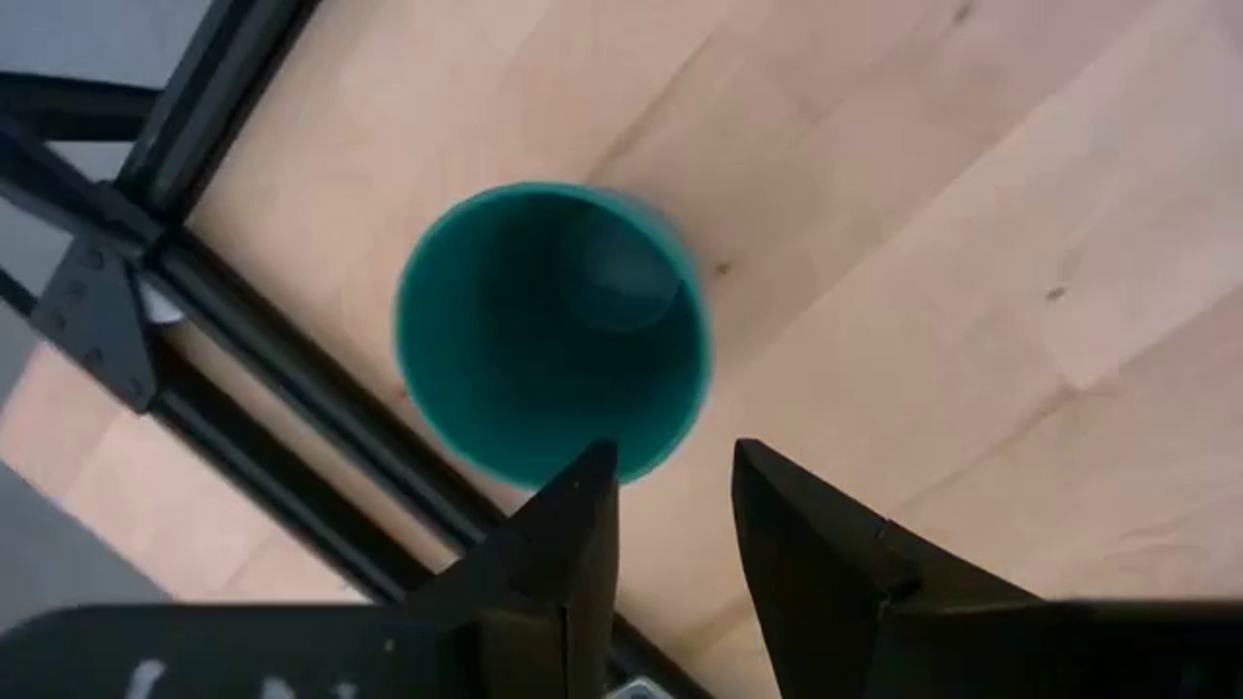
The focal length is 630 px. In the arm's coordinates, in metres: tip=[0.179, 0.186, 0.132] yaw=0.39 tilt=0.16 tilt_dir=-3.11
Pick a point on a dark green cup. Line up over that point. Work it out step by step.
Dark green cup: pixel (550, 332)
Where the gripper would land: (707, 305)
Error right in the picture: about -0.055 m
Error up in the picture: about -0.008 m
Picture right, in the arm's axes = (cos(yaw), sin(yaw)) = (cos(0.39), sin(0.39)) = (0.925, 0.380)
Picture up, in the arm's axes = (-sin(yaw), cos(yaw)) = (-0.380, 0.925)
Move = error right * picture right + error up * picture up = -0.055 * (0.925, 0.380) + (-0.008) * (-0.380, 0.925) = (-0.048, -0.028) m
New position = tip + move = (0.179, 0.186) + (-0.048, -0.028) = (0.131, 0.158) m
Length of the move = sqrt((-0.048)^2 + (-0.028)^2) = 0.056 m
Lined up already (within 0.02 m)? 0.056 >= 0.02, so no
